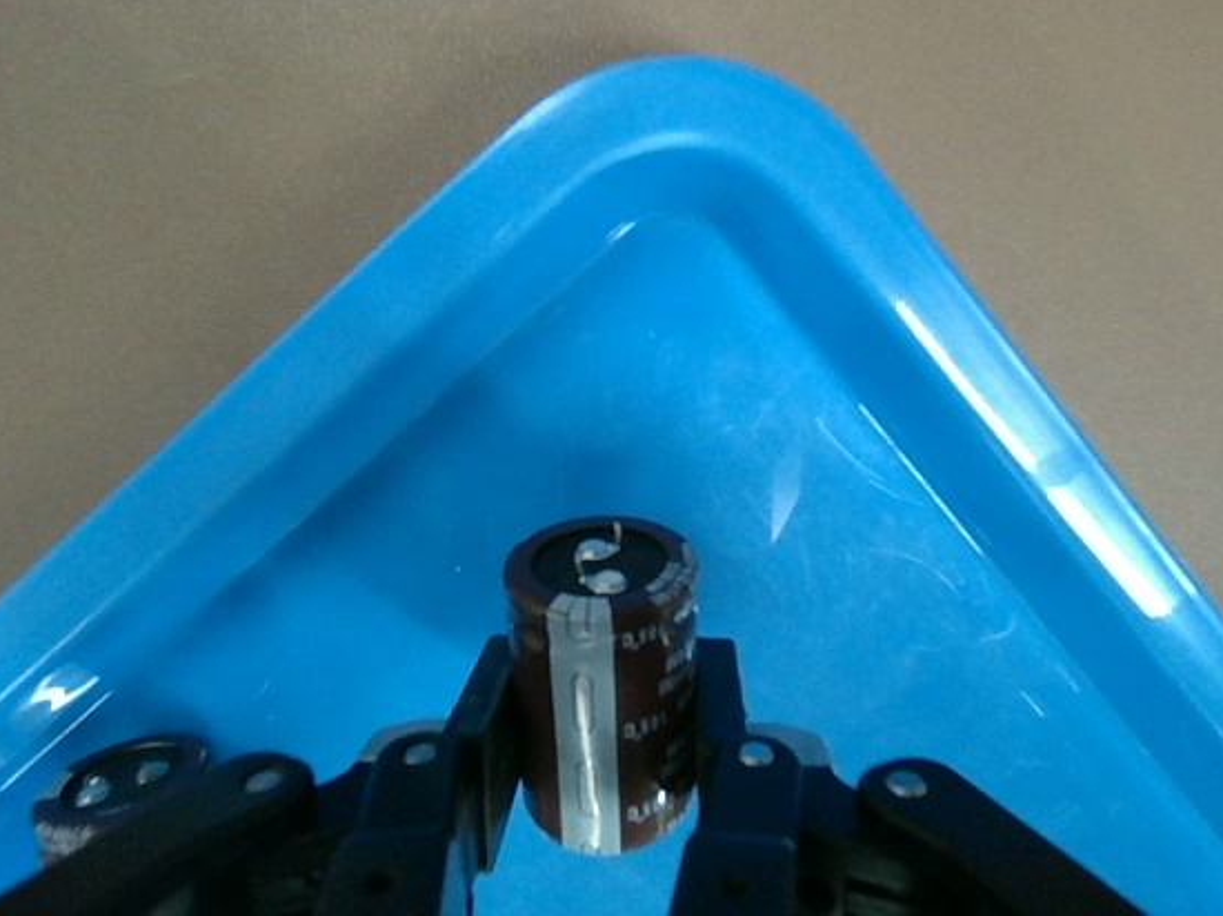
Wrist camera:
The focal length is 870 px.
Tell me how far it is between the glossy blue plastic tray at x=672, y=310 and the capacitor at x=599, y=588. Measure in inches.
My estimate is 2.3 in.
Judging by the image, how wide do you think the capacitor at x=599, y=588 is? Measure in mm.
Around 27 mm across.
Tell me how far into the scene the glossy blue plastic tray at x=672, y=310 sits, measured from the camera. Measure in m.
It's 0.164 m away.
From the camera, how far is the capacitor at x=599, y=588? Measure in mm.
128 mm.
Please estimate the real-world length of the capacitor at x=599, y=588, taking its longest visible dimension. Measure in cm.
It comes to about 5.1 cm.
